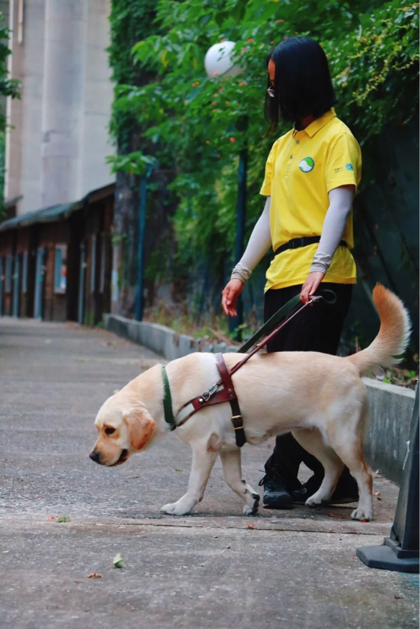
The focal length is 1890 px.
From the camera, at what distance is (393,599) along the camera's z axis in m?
5.68

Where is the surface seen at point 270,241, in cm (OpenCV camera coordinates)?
(31, -37, 960)

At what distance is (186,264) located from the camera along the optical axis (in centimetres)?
3799

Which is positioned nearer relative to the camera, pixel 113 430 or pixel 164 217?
pixel 113 430

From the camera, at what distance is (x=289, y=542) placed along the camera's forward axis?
7.09m

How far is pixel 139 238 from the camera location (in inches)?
1480

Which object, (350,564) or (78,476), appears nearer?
(350,564)

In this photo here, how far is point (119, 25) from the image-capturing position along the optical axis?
1567 inches

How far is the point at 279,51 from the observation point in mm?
8702

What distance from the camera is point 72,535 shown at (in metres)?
7.09

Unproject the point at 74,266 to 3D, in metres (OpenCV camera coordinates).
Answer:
(-4.92, -1.74, 68.30)

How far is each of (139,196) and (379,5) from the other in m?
26.3

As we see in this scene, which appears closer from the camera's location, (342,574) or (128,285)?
(342,574)

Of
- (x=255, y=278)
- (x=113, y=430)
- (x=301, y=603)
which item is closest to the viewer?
(x=301, y=603)

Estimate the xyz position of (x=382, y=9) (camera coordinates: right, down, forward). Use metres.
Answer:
(1.25, -2.22, 13.75)

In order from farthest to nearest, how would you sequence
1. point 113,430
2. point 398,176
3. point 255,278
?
point 255,278 > point 398,176 > point 113,430

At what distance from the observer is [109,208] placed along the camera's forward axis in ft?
174

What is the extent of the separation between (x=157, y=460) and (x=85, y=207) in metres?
49.3

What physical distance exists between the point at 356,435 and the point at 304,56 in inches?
68.8

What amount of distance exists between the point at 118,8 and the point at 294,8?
24.5m

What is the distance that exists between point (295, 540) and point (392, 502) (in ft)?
8.01

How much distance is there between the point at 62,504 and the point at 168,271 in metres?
30.6

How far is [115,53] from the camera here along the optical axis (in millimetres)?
40365
